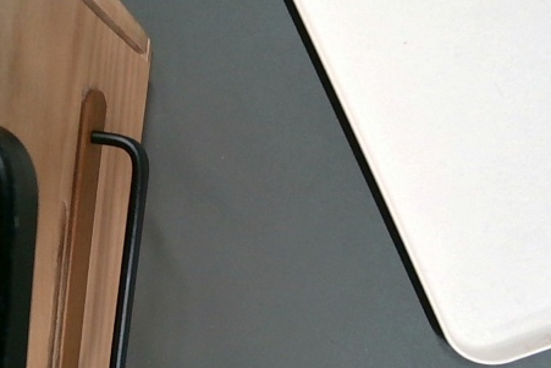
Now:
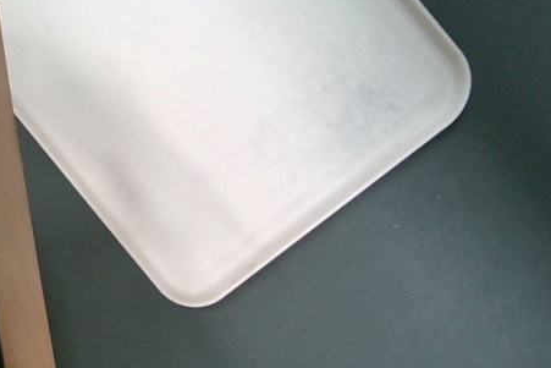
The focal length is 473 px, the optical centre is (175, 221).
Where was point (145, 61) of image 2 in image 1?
[504, 103]
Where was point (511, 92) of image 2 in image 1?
out of view
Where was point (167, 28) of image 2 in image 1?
[542, 75]
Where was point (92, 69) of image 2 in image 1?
[442, 94]
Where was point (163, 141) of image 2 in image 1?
[494, 188]
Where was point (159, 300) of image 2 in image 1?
[429, 344]
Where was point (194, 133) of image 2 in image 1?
[531, 189]
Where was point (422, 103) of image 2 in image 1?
out of view
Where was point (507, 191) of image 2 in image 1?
out of view
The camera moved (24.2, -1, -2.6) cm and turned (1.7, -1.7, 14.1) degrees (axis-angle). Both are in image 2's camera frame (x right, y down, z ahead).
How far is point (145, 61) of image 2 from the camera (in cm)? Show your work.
Match in image 1: (504, 103)
Lens distortion: small
With the camera's turn undone = (504, 103) rotated by (-1.7, 1.7, -14.1) degrees = (484, 37)
Parallax in x = 484 - 145 = 339 px
Pixels from centre = 484 - 175 = 309 px
Depth = (focal length * move right - pixels from centre * move ahead) / parallax = (473 * 24.2 - 309 * (-2.6)) / 339 = (11446.6 - (-803.4)) / 339 = 12250 / 339 = 36.1 cm
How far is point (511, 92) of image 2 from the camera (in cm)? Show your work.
Match in image 1: out of view, so can't triangulate
Depth: about 32.1 cm
